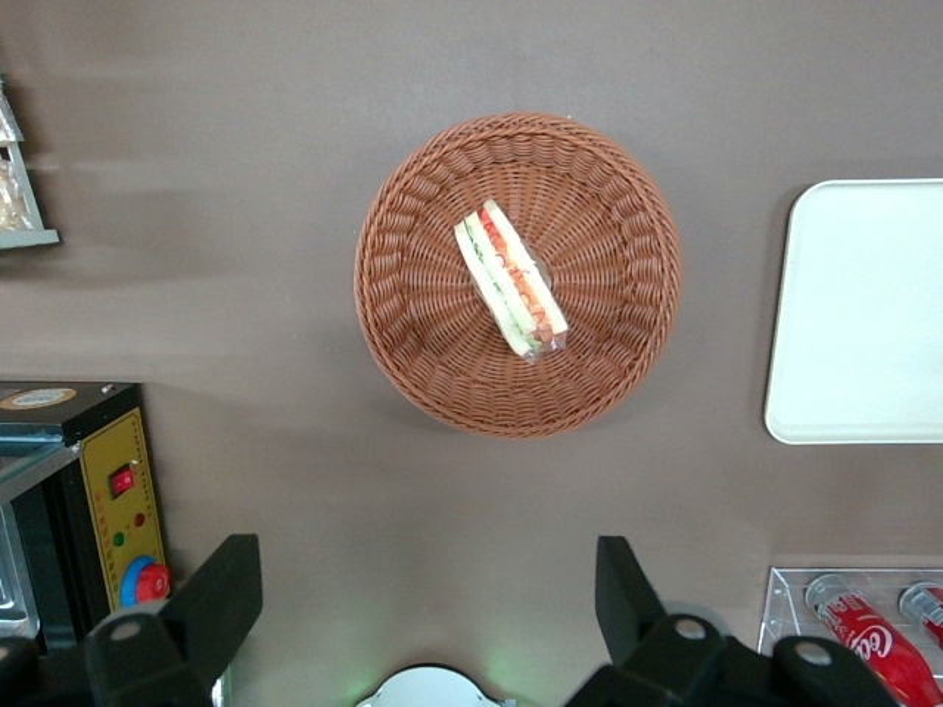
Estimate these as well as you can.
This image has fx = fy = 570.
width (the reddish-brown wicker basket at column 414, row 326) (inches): 11.4
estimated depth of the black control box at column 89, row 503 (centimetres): 52.0
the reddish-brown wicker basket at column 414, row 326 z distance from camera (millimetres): 571
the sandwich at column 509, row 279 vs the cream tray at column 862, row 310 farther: cream tray
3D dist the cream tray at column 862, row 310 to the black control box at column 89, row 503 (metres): 0.761
